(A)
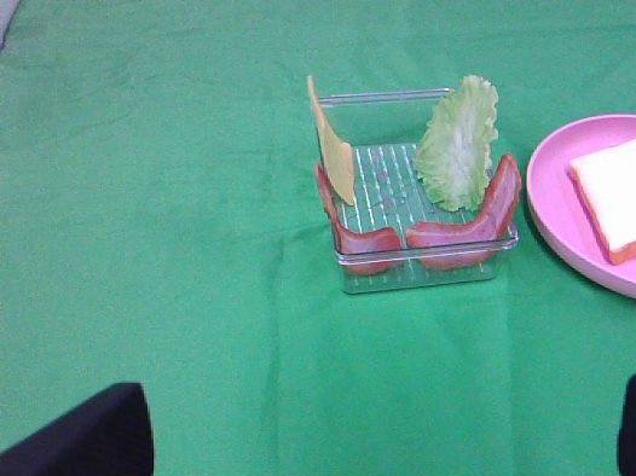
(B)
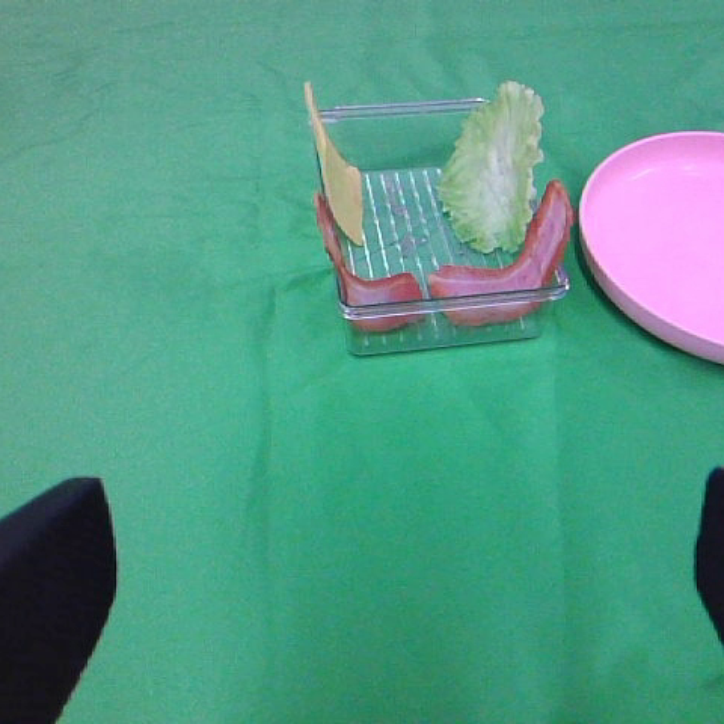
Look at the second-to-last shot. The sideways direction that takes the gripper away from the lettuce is left.
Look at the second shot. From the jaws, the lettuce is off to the right as seen in the photo.
